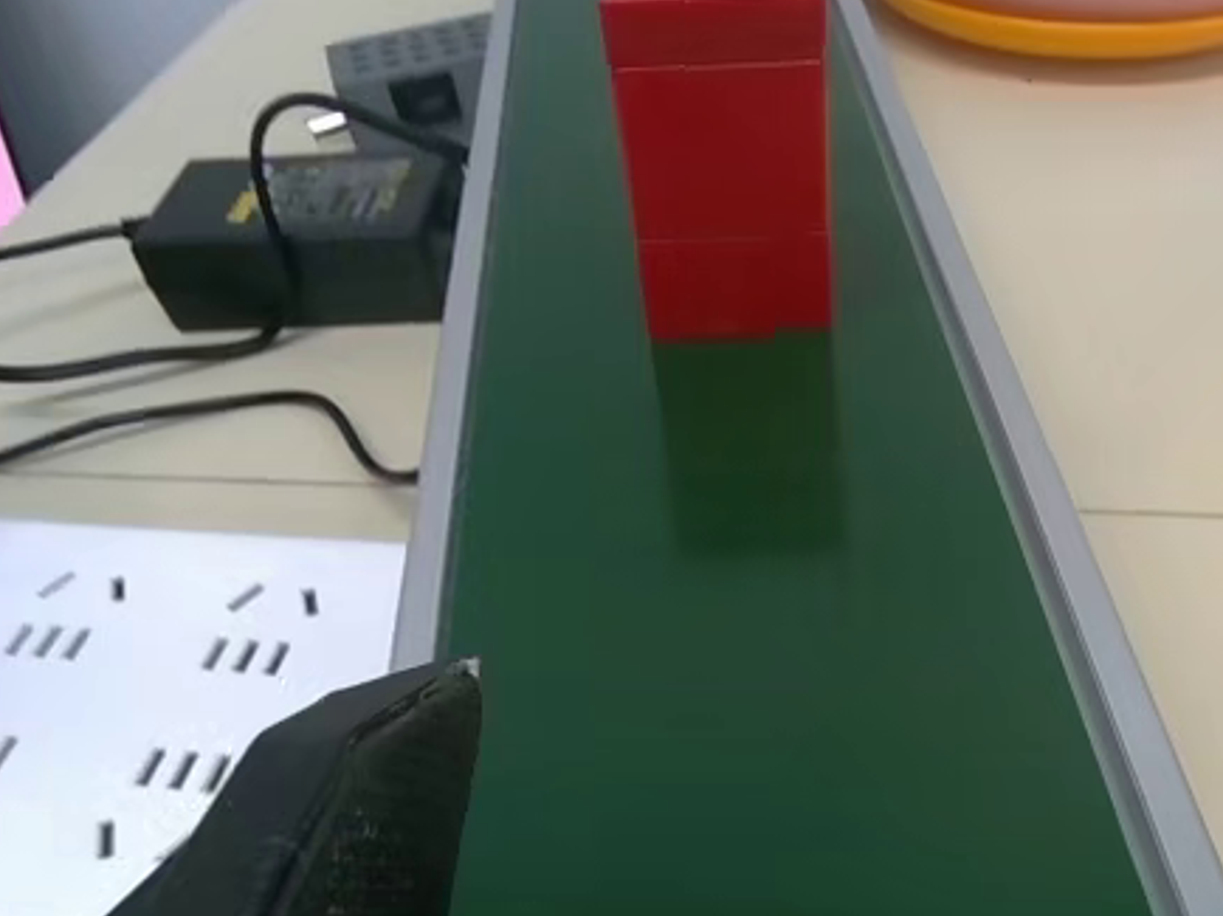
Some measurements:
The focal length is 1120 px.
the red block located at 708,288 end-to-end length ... 3.3 cm.
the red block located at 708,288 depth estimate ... 19.8 cm.
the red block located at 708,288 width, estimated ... 1.7 cm.
